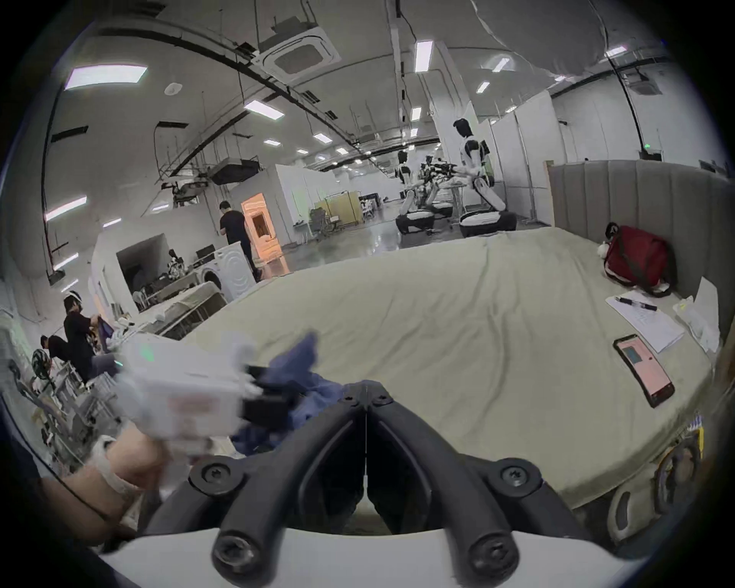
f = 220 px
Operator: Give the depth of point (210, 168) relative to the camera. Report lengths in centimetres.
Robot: 544.6 cm
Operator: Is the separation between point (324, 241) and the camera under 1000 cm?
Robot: Yep
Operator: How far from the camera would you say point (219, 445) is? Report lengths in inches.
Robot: 11.3 in
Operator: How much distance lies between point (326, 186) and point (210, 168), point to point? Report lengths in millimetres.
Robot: 4480 mm
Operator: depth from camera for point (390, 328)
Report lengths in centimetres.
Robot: 51.0 cm
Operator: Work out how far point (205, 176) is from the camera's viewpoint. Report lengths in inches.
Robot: 208.2 in
